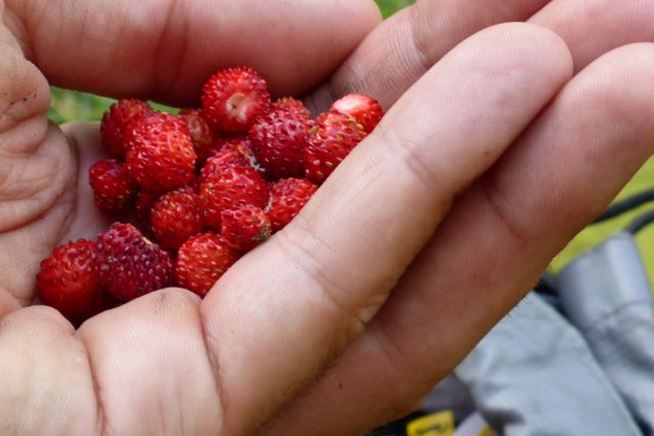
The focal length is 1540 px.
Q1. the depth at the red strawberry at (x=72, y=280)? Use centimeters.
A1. ~20.9 centimeters

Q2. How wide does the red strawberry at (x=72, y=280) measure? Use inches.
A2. ~0.4 inches

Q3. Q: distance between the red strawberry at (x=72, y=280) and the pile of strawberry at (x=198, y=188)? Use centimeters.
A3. ~2.4 centimeters

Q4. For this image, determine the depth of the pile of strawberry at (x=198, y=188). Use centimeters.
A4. ~22.0 centimeters

